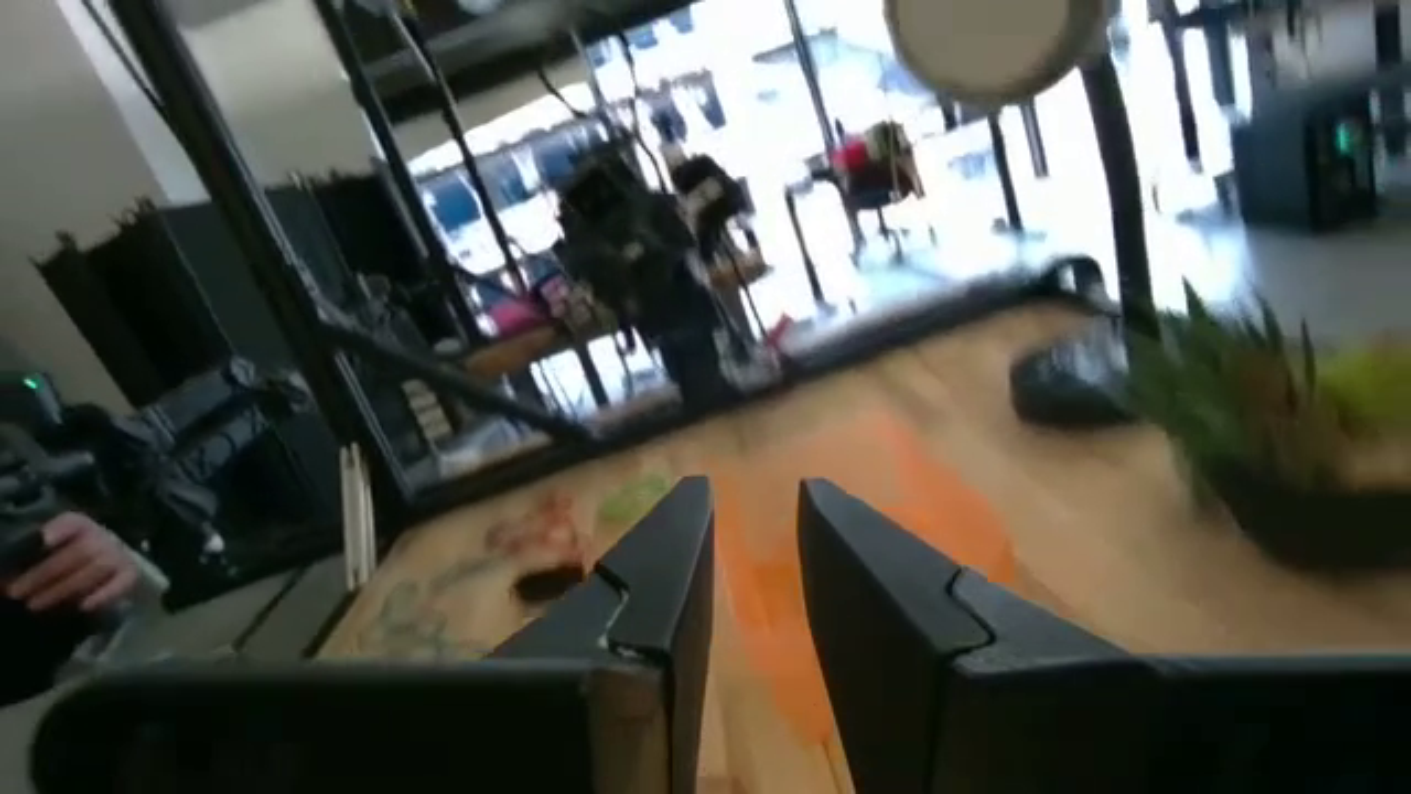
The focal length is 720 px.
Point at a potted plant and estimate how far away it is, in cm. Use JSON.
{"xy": [1282, 417], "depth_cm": 28.1}
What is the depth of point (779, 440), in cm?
65.8
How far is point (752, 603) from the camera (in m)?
0.43
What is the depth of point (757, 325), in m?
0.83
